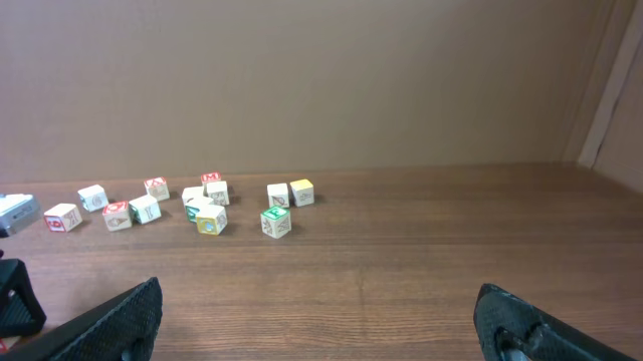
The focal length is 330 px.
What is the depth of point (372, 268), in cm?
38.1
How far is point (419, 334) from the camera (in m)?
0.299
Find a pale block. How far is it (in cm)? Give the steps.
Position in the image: (275, 217)
Edge pixels: (274, 207), (278, 238)
Size in pixels = √((278 − 274)² + (238 − 207)²) = 31 px
Real size ≈ 4.2 cm
Depth = focal length × real size / size in pixels = 330 × 4.2 / 31 = 44.7 cm
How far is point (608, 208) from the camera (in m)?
0.490
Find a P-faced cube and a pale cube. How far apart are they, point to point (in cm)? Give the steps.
P-faced cube: pixel (92, 195), depth ≈ 51.2 cm
Pale cube: pixel (144, 206), depth ≈ 47.7 cm
Offset across the image ≈ 10.2 cm
Depth offset = 51.2 − 47.7 = 3.5 cm
Total distance = √(offset across the image² + depth offset²) = √(10.2² + 3.5²) = 10.8 cm
